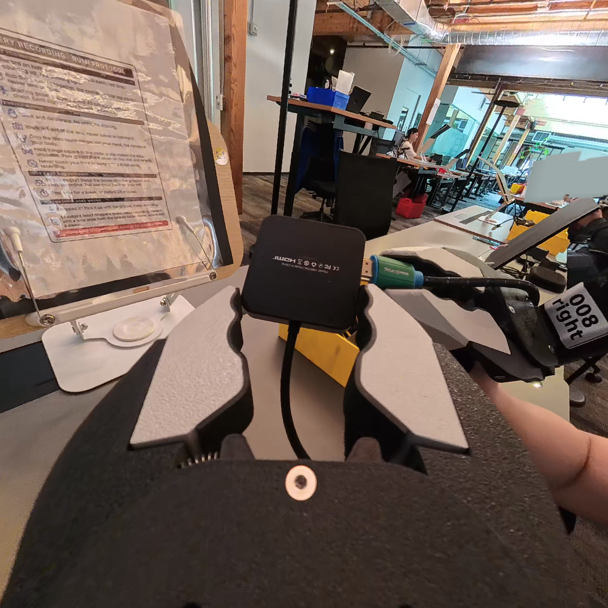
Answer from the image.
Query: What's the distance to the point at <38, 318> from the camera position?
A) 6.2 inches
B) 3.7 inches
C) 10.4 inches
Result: C
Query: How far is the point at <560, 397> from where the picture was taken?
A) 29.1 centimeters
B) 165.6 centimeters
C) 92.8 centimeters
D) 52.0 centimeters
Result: D
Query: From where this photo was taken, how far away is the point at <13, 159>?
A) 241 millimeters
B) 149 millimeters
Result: A
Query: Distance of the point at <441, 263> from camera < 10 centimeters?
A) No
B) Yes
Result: A
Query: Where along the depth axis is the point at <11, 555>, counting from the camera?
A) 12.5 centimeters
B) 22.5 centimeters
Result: B
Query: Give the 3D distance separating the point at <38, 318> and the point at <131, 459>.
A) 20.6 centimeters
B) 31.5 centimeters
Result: B
